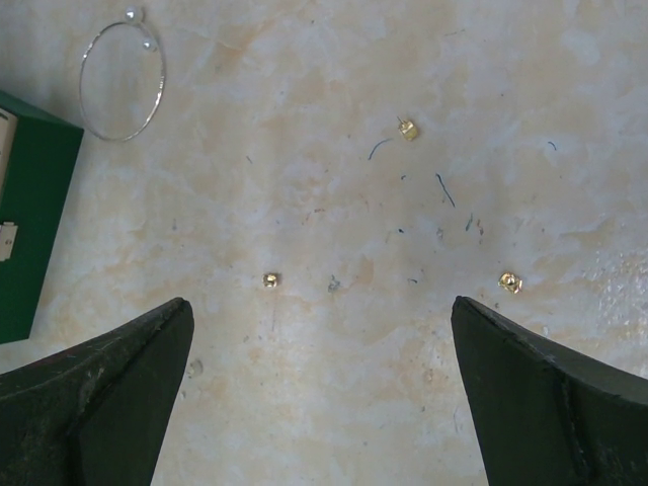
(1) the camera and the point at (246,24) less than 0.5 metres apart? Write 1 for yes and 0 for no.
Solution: 1
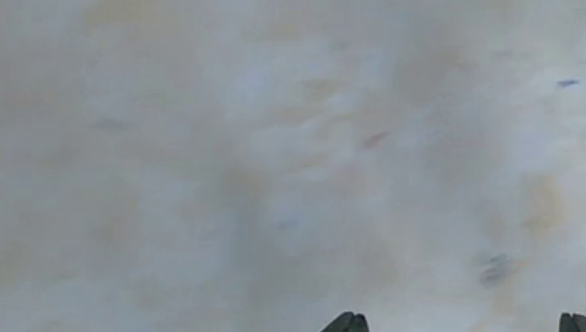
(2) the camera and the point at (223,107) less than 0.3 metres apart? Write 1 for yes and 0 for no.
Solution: 1
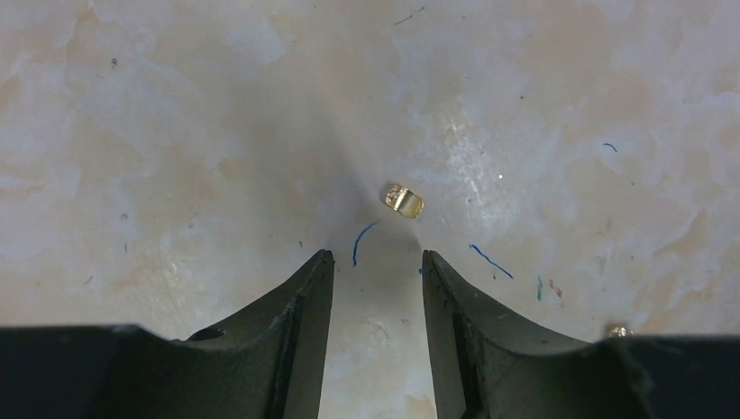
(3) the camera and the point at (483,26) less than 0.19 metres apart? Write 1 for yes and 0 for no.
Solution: 1
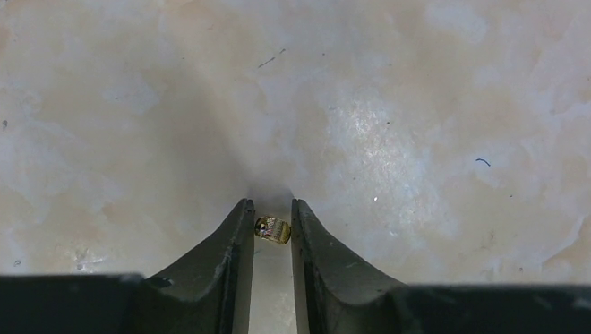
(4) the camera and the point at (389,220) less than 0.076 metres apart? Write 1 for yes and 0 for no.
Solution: 0
